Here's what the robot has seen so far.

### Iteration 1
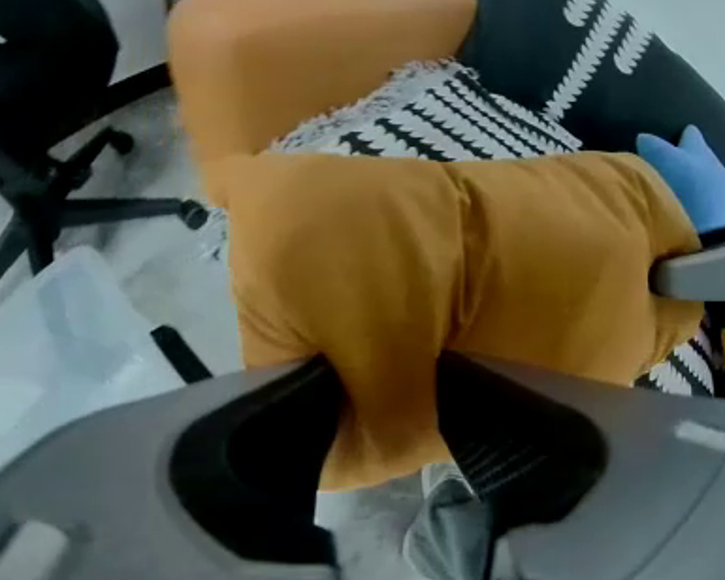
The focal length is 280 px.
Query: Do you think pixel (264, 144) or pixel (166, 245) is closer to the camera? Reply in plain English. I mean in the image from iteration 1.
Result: Pixel (264, 144) is closer.

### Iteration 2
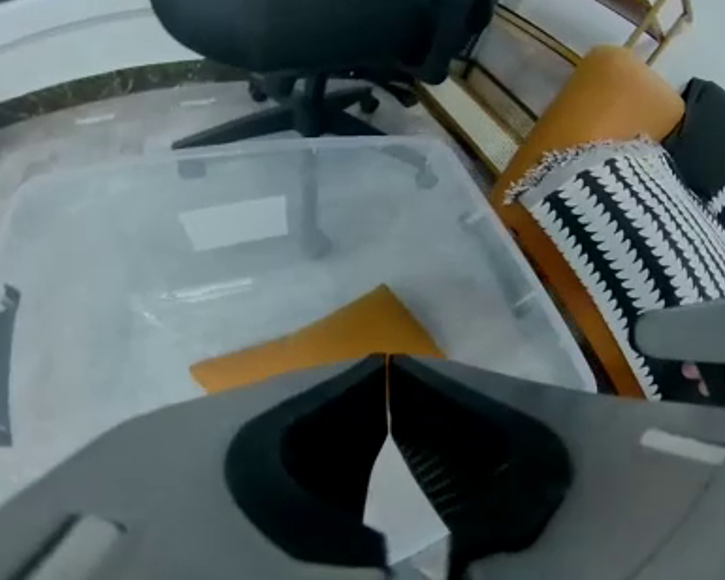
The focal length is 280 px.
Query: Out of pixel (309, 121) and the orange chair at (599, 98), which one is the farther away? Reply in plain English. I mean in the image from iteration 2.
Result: Pixel (309, 121) is farther.
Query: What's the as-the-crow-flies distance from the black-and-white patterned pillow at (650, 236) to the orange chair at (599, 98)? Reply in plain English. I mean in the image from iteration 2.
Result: About 213 mm.
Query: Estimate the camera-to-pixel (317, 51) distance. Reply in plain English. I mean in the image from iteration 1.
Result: Looks like 182 mm.
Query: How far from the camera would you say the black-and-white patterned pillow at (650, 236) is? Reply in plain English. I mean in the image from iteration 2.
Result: Looks like 277 mm.
